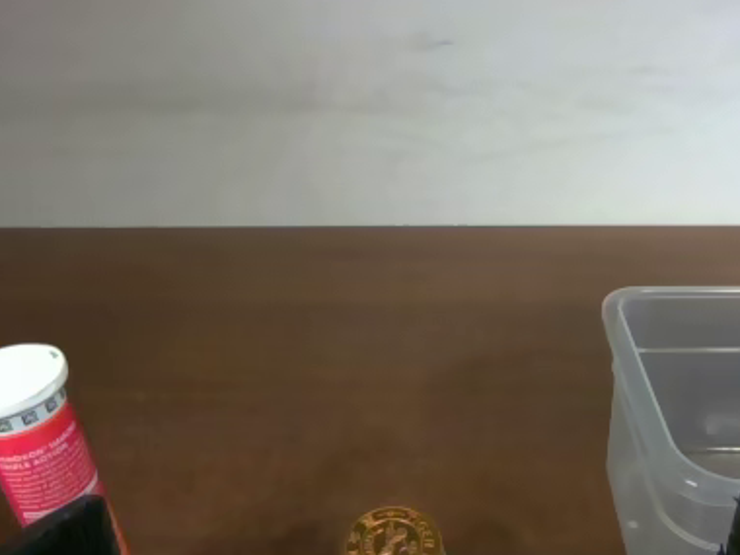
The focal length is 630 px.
Operator: What's the distance from my viewpoint to the surface at (184, 189)? Report lengths in centimeters. Just the number.
Robot: 68.1
Operator: the surface at (139, 211) further from lens than the surface at (573, 178)
Yes or no?
Robot: yes
Operator: The surface at (104, 454) is how far from the camera? Report lengths in centimeters. Just the number.
Robot: 37.8
